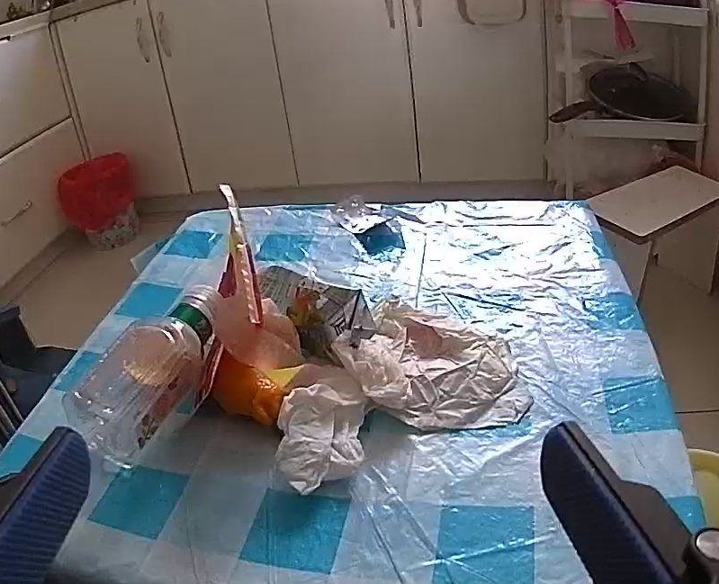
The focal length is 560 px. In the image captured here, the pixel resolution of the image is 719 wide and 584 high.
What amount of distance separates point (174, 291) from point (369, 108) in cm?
109.0

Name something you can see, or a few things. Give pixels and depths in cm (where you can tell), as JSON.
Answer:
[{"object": "clear plastic bottle", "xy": [145, 387]}, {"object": "small printed carton", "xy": [316, 310], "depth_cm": 39.7}, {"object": "red-lined waste bin", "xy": [100, 202], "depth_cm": 154.0}, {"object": "crumpled white plastic bag", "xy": [406, 378], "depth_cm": 38.6}, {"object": "white stool", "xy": [662, 216], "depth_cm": 92.2}, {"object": "blue checked tablecloth", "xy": [460, 540], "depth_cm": 28.9}]

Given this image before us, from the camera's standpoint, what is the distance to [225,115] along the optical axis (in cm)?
156.4

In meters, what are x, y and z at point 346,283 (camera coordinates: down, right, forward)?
(-0.008, -0.012, 0.535)

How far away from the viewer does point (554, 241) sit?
55.5cm

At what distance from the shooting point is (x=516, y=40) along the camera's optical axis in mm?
1294

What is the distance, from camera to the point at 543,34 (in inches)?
49.89

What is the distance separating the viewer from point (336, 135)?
155.0 centimetres

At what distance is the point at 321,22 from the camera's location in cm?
136.9

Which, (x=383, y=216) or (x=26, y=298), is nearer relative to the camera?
(x=383, y=216)

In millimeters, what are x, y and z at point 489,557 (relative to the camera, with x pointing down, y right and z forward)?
(146, 73, 275)

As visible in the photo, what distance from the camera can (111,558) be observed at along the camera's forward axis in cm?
28.8

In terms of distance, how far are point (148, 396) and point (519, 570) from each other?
0.258 metres

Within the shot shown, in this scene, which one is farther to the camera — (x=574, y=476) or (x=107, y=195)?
(x=107, y=195)

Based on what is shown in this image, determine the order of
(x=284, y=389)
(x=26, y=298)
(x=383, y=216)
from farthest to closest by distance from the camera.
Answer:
(x=26, y=298) → (x=383, y=216) → (x=284, y=389)

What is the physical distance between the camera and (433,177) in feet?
5.155

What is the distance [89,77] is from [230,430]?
5.245ft

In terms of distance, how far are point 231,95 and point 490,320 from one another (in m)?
1.316
